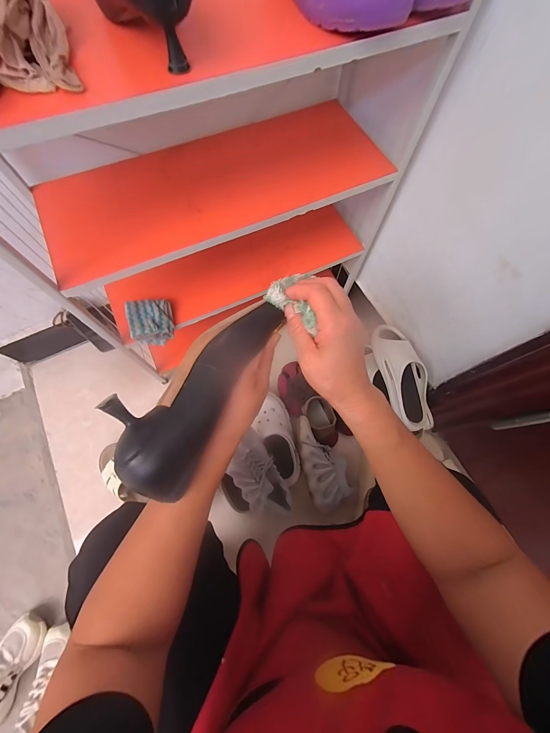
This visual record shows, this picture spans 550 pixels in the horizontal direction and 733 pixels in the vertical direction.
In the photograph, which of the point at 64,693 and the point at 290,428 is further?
the point at 290,428

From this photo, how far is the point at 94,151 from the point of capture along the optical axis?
1.692 ft

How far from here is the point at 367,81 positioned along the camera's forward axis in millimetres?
534

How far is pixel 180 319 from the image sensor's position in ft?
2.198

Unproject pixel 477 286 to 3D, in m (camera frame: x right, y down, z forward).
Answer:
(0.372, -0.147, 0.518)

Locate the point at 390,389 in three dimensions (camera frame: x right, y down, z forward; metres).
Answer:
(0.279, 0.056, 0.678)

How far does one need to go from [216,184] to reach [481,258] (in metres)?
0.489

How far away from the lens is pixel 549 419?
1.576 ft

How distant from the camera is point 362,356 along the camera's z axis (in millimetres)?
283

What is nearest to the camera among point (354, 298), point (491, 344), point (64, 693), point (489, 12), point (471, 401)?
point (64, 693)

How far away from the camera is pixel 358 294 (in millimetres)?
855

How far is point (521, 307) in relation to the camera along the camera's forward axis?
460 millimetres

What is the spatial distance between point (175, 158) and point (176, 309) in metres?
0.290

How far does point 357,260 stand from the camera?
771 millimetres

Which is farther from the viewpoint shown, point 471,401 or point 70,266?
point 471,401

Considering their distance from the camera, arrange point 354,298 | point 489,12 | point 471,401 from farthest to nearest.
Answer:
point 354,298
point 471,401
point 489,12

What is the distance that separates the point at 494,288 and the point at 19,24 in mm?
677

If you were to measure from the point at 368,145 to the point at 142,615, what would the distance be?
0.768 meters

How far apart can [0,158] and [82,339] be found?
523 mm

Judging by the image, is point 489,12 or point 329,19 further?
point 489,12

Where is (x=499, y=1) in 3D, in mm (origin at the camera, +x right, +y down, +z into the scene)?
(274, -448, 345)

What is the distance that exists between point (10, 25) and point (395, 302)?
74.1 cm

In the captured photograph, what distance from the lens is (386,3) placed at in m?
0.278
